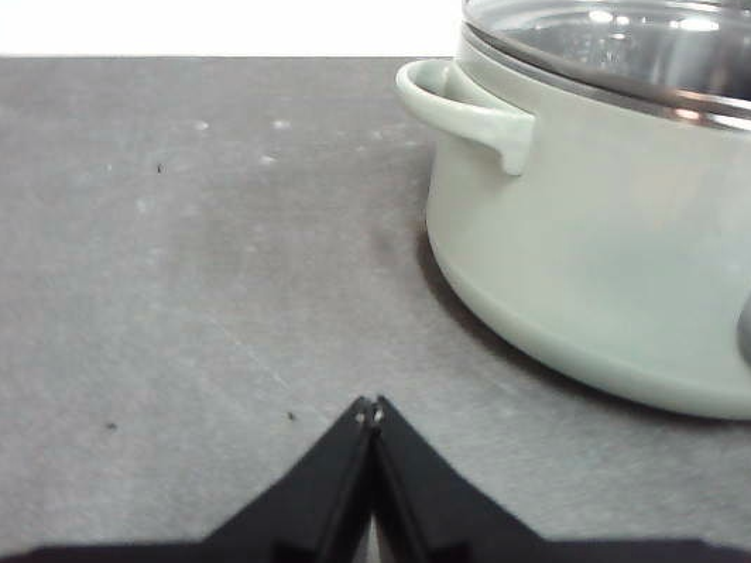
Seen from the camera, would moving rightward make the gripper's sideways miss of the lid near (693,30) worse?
no
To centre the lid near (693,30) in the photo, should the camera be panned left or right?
right
